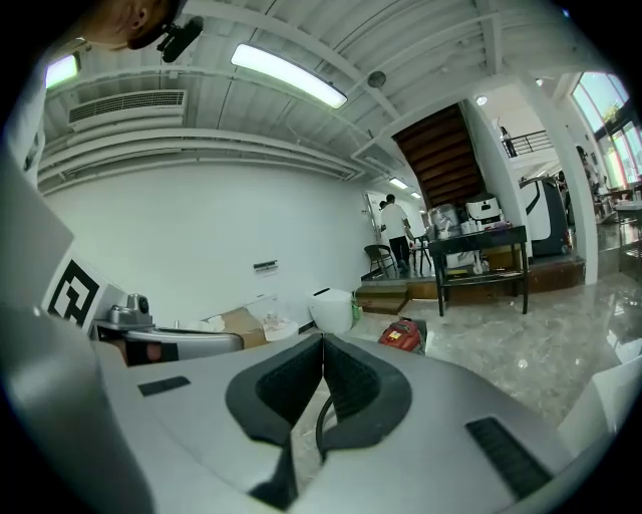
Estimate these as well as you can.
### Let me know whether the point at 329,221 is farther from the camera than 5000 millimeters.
no

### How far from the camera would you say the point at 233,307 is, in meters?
around 1.512 meters

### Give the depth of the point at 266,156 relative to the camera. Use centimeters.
around 187.1 centimeters

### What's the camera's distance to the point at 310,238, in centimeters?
around 234.1 centimeters

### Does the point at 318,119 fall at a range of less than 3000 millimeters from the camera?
yes

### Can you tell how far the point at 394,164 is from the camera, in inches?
around 120.3 inches

